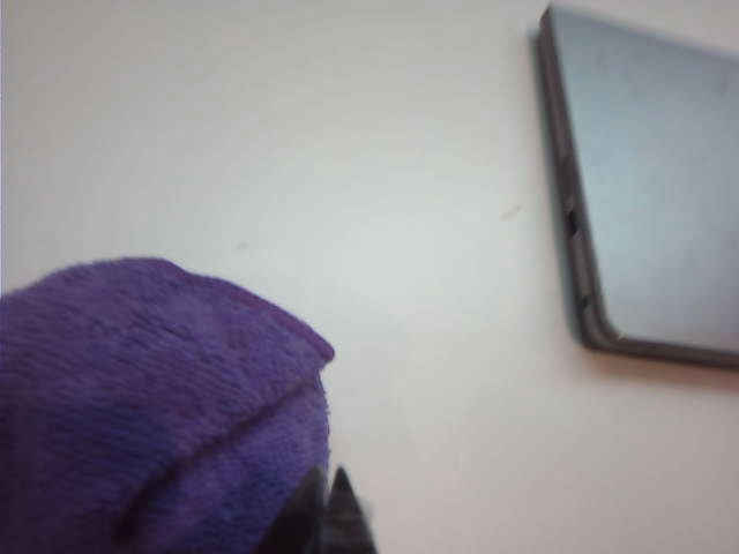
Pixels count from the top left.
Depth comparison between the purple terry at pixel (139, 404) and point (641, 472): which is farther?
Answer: point (641, 472)
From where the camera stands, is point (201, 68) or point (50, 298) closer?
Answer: point (50, 298)
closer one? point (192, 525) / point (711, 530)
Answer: point (192, 525)
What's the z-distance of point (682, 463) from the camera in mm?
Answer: 227 mm
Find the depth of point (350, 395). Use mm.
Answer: 205 mm
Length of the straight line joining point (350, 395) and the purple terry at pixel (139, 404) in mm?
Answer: 95 mm
